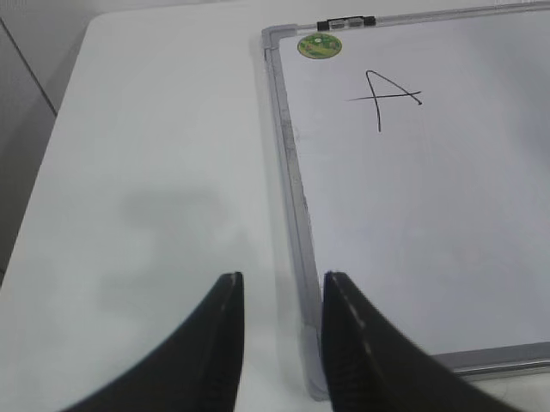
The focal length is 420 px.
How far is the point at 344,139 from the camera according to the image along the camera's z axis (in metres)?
0.434

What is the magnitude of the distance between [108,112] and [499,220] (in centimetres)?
41.5

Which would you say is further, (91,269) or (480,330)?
(91,269)

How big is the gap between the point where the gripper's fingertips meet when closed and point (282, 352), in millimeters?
206

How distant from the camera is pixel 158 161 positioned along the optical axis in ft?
1.417

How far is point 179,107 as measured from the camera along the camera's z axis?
1.578 ft

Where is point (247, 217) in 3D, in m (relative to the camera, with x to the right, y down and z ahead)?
(-0.025, 0.023, 0.383)

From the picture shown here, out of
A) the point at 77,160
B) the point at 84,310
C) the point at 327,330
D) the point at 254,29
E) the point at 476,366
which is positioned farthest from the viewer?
the point at 254,29

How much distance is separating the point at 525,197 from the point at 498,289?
0.100m

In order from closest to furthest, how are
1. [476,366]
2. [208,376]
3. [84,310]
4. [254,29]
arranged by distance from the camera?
[208,376]
[476,366]
[84,310]
[254,29]

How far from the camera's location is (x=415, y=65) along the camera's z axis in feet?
1.646

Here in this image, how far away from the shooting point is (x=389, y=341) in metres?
0.082

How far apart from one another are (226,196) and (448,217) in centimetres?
19.9

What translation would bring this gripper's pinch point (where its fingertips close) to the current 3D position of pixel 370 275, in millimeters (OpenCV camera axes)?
(74, 31, 220)

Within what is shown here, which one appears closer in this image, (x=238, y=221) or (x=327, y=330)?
(x=327, y=330)

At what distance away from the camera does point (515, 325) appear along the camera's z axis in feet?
1.015

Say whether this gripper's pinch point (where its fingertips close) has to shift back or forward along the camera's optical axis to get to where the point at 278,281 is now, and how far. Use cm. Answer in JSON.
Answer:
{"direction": "forward", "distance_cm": 22.4}

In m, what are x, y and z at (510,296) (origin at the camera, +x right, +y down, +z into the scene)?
(0.178, 0.079, 0.323)

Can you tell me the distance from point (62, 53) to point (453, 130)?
0.579 metres

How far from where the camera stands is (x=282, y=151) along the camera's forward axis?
0.427 m

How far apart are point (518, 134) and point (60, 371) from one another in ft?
1.493

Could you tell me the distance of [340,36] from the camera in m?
0.547

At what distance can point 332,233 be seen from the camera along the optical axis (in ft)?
1.200

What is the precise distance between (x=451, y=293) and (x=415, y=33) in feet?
1.161

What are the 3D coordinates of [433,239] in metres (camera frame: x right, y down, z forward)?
(0.133, 0.040, 0.357)

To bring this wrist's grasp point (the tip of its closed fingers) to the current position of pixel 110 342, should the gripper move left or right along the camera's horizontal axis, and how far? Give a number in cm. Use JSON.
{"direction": "left", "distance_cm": 12.6}
